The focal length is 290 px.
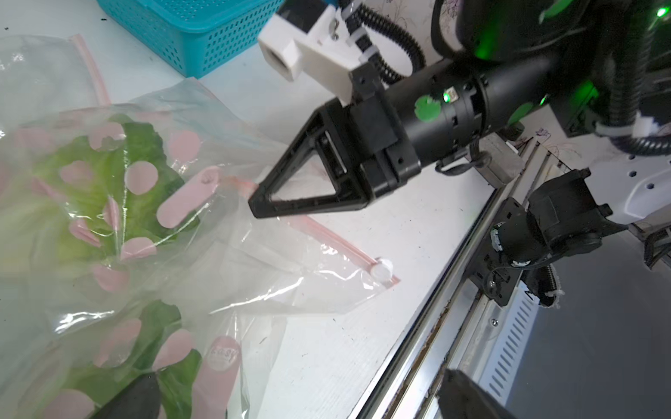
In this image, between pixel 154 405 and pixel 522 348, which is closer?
pixel 154 405

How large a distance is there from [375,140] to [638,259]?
737 millimetres

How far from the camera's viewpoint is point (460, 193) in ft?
1.75

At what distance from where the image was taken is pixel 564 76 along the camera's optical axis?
0.608ft

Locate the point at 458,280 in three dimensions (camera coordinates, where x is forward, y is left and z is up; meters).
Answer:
(0.447, -0.177, -0.099)

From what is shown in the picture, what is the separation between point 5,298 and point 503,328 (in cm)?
58.0

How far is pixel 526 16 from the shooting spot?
0.15 metres

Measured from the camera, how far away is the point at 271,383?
29.0 cm

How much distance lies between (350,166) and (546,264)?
40.5 centimetres

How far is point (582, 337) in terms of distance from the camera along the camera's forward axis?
1.581 ft

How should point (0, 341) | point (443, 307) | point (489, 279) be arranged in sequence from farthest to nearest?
point (489, 279)
point (443, 307)
point (0, 341)

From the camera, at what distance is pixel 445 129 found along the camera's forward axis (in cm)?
18.8

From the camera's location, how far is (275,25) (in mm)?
196

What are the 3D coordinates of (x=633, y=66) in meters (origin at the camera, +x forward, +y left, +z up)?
(0.159, -0.141, 0.063)

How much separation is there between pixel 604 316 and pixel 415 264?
0.35 m

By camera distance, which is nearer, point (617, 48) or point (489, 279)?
point (617, 48)

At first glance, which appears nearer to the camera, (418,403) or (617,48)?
(617,48)

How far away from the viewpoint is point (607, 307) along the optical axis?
0.53 meters

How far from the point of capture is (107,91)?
0.36 meters

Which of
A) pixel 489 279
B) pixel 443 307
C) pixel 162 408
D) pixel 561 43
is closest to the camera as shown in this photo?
pixel 162 408

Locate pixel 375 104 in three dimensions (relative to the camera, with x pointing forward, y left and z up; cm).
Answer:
(16.7, -2.1, 5.4)

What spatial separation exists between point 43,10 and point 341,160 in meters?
0.53

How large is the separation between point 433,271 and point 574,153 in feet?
1.56
